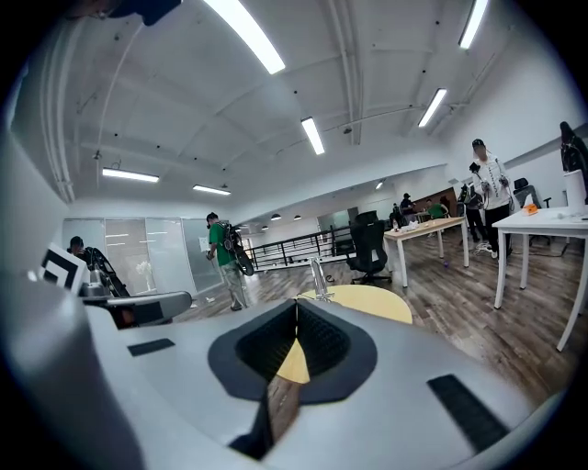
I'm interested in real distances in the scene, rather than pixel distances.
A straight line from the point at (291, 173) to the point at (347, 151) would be 1940 millimeters long.
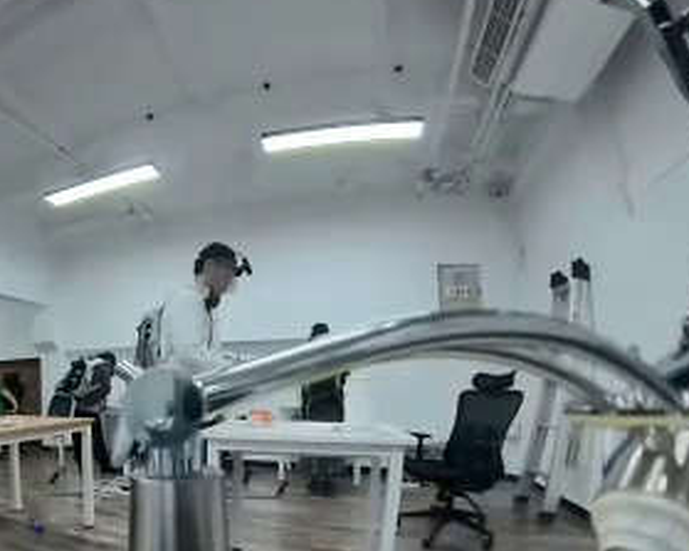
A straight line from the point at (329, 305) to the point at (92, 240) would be 3195 millimeters long.
